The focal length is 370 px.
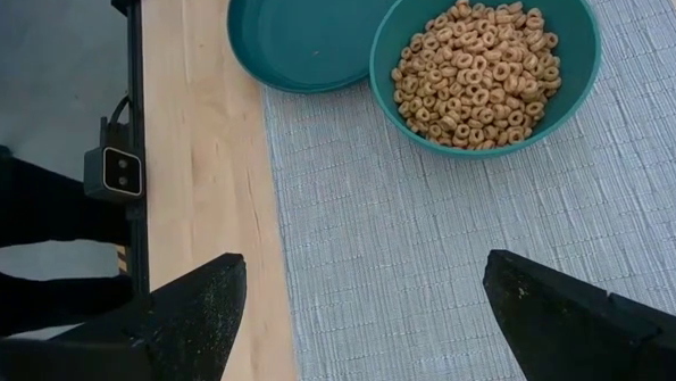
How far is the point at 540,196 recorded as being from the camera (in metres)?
0.293

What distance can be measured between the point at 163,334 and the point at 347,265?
261mm

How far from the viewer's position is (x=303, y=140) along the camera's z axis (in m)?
0.357

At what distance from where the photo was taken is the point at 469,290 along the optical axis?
0.288m

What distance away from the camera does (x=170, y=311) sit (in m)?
0.067

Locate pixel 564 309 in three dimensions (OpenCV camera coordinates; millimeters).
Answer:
(46, 24, 75)

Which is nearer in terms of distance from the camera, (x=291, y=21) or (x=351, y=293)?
(x=351, y=293)

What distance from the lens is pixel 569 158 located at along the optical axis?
0.965ft

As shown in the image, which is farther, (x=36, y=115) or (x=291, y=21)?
(x=36, y=115)

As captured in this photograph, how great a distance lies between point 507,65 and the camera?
0.866 ft

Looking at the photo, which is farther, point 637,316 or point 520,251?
point 520,251

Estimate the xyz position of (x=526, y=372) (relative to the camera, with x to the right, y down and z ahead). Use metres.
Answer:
(0.045, 0.044, 0.088)

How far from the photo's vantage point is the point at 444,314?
0.289m

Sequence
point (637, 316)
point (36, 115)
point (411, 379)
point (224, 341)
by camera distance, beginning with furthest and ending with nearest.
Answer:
point (36, 115), point (411, 379), point (224, 341), point (637, 316)

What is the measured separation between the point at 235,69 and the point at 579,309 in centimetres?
39.3

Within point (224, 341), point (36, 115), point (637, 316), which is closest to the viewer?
point (637, 316)

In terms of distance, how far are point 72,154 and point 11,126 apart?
0.399 metres

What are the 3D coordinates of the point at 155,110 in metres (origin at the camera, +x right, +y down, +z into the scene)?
(-0.204, -0.089, 0.413)

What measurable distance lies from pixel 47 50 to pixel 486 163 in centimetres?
209.1

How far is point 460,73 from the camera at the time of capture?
272mm

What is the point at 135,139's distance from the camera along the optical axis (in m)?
0.405

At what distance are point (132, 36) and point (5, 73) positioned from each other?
6.083ft

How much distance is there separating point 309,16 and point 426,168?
0.202m
